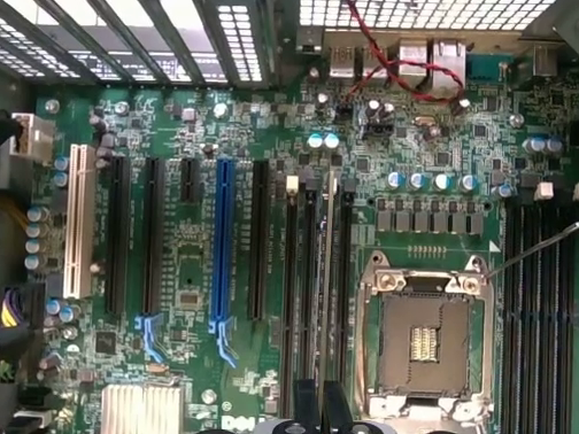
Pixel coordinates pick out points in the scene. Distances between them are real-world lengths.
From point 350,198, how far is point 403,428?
131 millimetres

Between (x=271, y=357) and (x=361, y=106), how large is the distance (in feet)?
0.509

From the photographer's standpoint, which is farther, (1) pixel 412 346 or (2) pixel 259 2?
(1) pixel 412 346

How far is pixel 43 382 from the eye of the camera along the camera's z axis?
0.259 meters

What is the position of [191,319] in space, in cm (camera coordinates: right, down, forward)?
(-5.7, 6.0, 26.1)

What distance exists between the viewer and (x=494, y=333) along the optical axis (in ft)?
0.849

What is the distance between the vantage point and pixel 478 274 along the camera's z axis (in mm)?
257

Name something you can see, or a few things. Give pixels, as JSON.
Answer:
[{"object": "long thin green circuit-board ram", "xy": [326, 286]}]

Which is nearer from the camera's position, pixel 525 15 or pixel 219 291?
pixel 525 15

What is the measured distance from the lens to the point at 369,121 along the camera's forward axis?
26.5 centimetres

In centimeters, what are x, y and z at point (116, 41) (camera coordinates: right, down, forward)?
(-8.1, -8.2, 20.9)

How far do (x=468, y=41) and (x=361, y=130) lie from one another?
72 millimetres

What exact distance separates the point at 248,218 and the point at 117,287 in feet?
0.276

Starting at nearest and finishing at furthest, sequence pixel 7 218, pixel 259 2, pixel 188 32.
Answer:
pixel 259 2 → pixel 188 32 → pixel 7 218

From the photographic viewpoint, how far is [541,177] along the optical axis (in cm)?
26.3

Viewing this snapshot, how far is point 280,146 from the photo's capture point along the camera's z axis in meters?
0.265

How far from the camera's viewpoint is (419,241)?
261 millimetres

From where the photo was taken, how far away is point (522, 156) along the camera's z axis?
0.863ft
